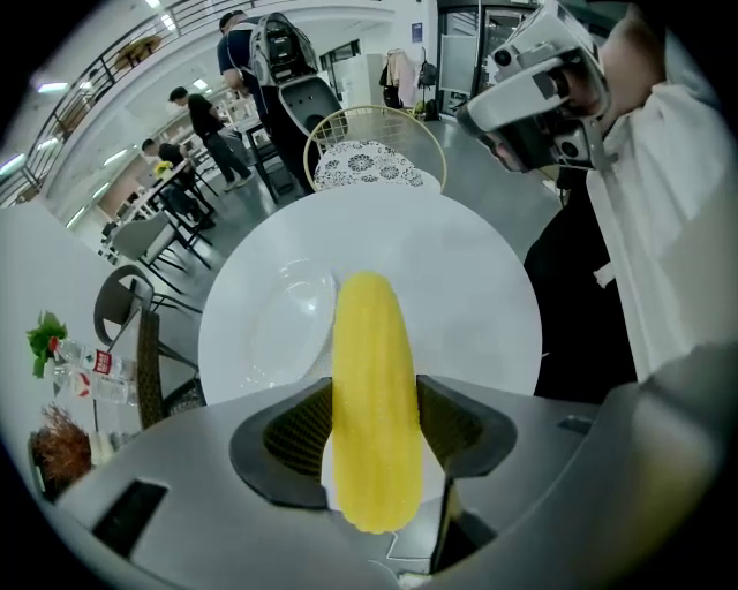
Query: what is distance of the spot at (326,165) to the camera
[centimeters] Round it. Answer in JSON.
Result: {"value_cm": 56}
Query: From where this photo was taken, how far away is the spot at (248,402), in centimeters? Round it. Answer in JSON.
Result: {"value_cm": 6}
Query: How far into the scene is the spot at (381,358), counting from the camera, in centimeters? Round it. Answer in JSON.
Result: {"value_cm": 10}
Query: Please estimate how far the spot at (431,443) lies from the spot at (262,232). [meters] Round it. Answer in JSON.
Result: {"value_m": 0.38}
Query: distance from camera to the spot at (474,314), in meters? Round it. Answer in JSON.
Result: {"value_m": 0.18}
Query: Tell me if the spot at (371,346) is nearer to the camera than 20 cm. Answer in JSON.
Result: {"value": true}
